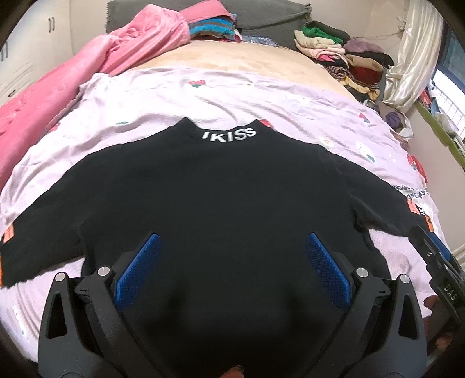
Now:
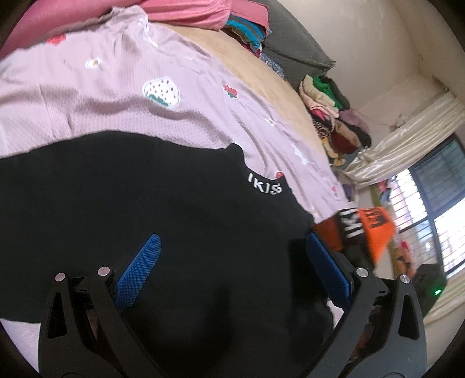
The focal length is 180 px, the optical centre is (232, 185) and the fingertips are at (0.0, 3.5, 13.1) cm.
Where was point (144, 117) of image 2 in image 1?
[113, 138]
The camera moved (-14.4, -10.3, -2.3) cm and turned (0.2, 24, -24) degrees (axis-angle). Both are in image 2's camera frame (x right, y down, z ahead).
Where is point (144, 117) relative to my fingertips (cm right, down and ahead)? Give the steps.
Match in image 1: (113, 138)
Lens distortion: too large to triangulate
Depth ≈ 18.9 cm
Right of the camera ≈ -10.7 cm
Down from the camera ≈ -8.3 cm
Offset = (right, down, depth) - fingertips = (-10.7, -8.3, 18.9) - (0.0, 3.5, 13.1) = (-10.7, -11.8, 5.8) cm
Is that point where the fingertips would close? no
